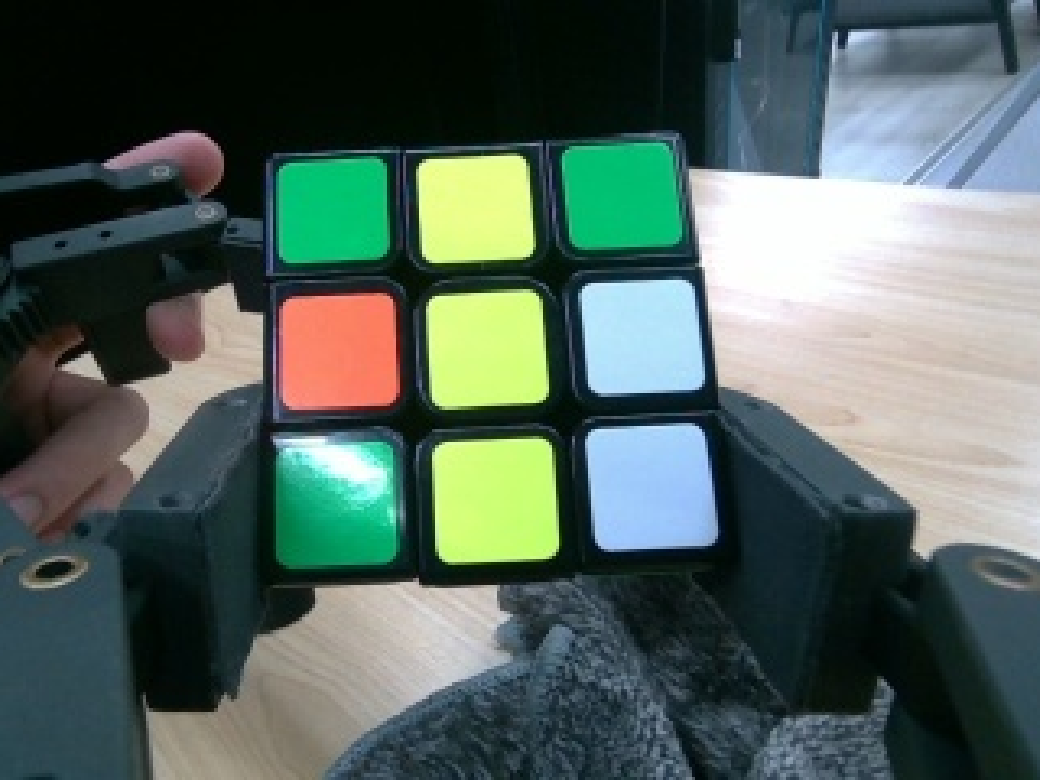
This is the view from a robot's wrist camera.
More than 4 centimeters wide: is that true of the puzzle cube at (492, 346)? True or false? True.
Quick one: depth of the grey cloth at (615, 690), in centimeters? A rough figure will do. Looks like 16 centimeters.
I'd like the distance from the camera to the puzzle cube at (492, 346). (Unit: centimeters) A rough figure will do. It's roughly 9 centimeters from the lens.
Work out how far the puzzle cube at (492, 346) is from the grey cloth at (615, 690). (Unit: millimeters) Approximately 101 millimeters.
